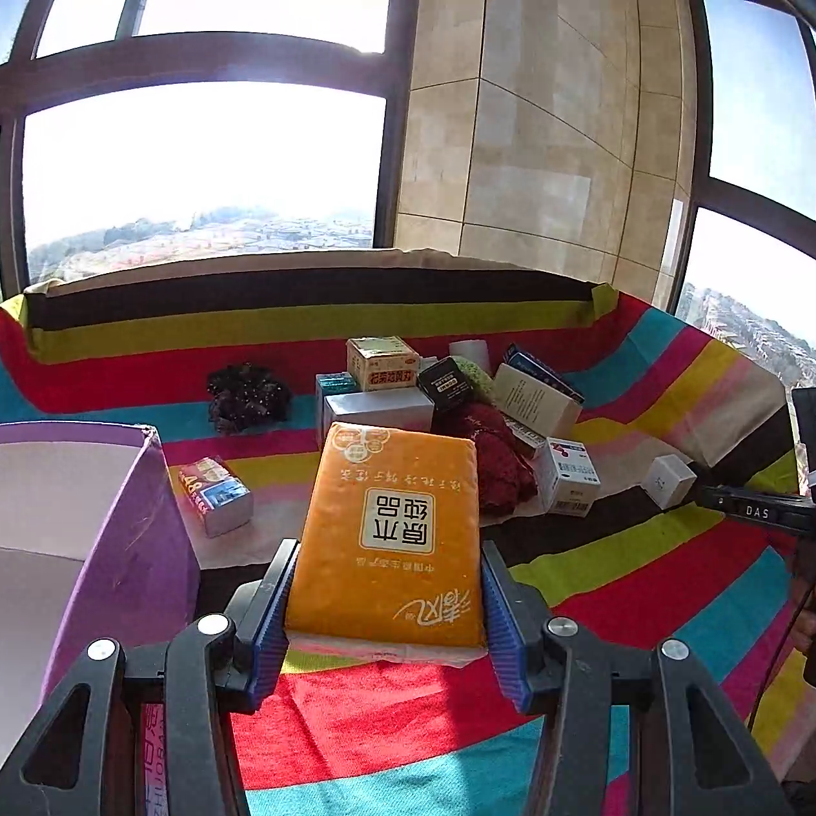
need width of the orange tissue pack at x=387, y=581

about 4.7cm

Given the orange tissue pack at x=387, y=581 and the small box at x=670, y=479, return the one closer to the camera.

the orange tissue pack

